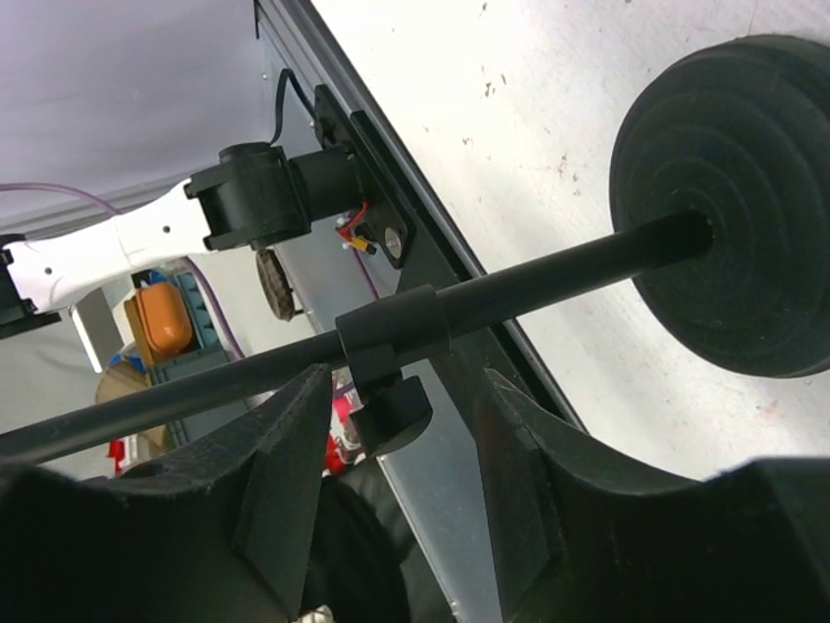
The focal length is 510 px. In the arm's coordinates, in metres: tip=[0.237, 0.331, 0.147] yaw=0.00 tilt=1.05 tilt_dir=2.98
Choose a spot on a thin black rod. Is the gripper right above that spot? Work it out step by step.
Thin black rod: at (61, 435)
Where the gripper would land: (402, 374)
Error right in the image ~ -0.035 m
Error up in the image ~ -0.010 m
Image right, in the arm's axes = (cos(yaw), sin(yaw)) = (cos(0.00), sin(0.00)) = (1.000, 0.000)
Image up, in the arm's axes = (-sin(yaw), cos(yaw)) = (0.000, 1.000)
Move = error right * image right + error up * image up = -0.035 * (1.000, 0.000) + (-0.010) * (0.000, 1.000) = (-0.035, -0.010) m
New position = tip + move = (0.237, 0.331) + (-0.035, -0.010) = (0.202, 0.321) m
Distance to move = sqrt((-0.035)**2 + (-0.010)**2) = 0.036 m
Lined up (within 0.02 m)? 0.036 >= 0.02, so no
